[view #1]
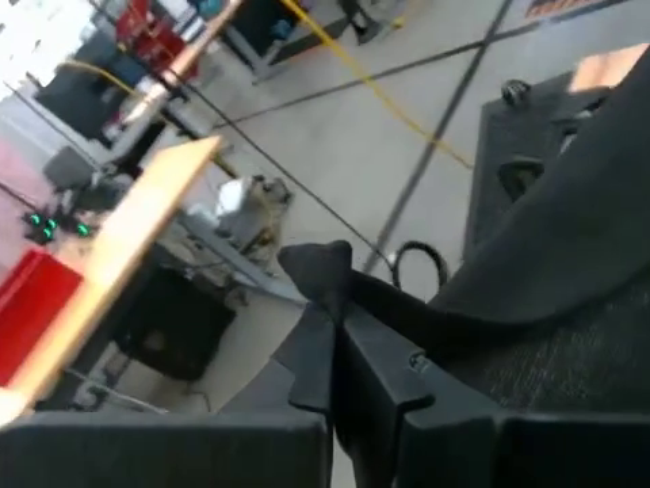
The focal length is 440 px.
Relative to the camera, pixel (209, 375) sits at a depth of 3.0m.
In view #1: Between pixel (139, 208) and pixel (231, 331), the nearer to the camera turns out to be pixel (139, 208).
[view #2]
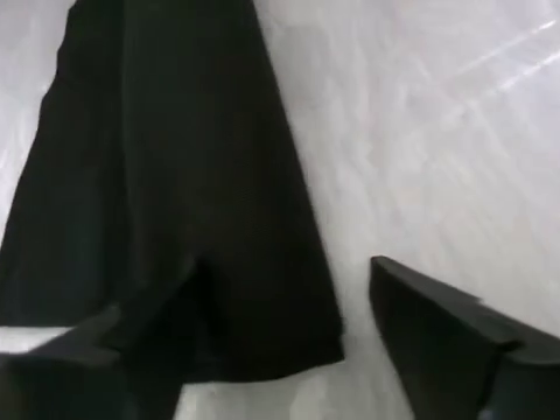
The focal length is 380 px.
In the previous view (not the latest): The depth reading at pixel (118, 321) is 3.0m.
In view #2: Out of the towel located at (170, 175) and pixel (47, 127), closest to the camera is the towel located at (170, 175).
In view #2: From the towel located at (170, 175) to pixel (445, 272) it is 0.1m.
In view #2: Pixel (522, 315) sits 0.1m from the camera.
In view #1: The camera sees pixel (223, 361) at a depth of 2.9m.
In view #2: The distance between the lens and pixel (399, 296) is 0.1m.
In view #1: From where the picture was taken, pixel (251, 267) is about 2.9m away.
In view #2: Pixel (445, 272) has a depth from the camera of 0.1m.
